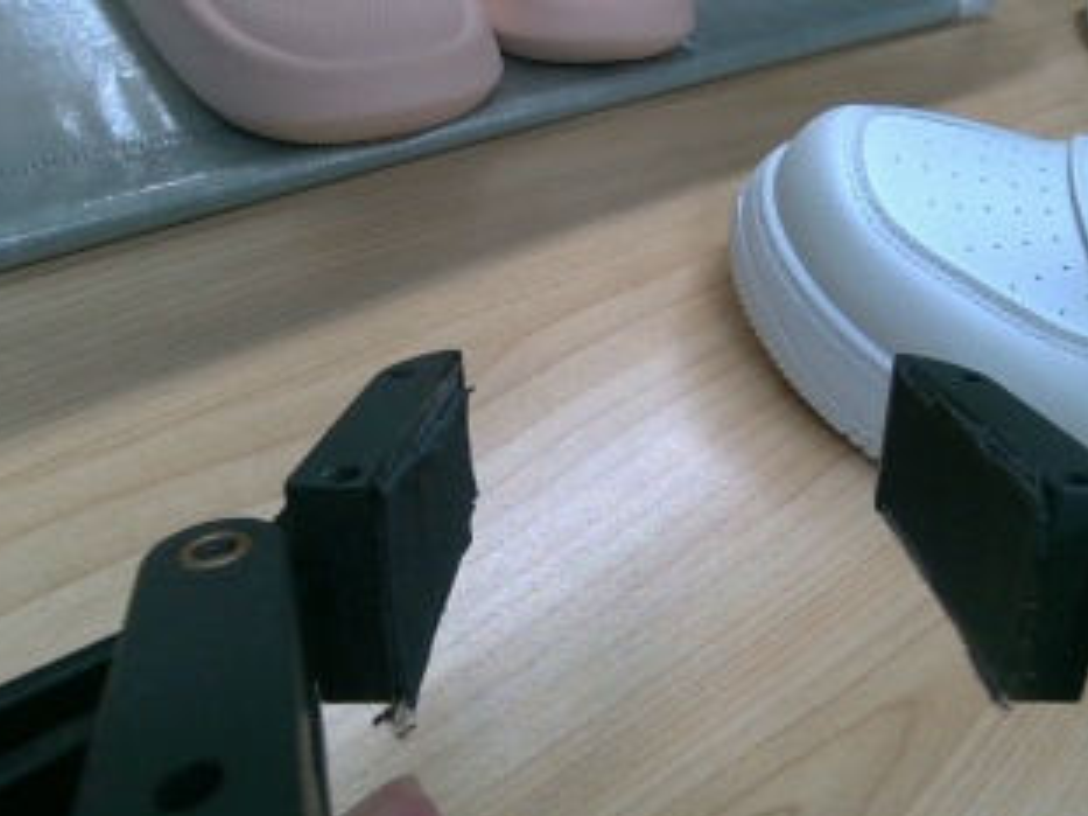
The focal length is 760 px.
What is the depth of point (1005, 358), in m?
0.178
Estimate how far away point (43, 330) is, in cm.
17.1
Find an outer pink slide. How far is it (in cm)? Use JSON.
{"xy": [323, 71], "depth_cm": 19.0}
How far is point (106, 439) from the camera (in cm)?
16.2
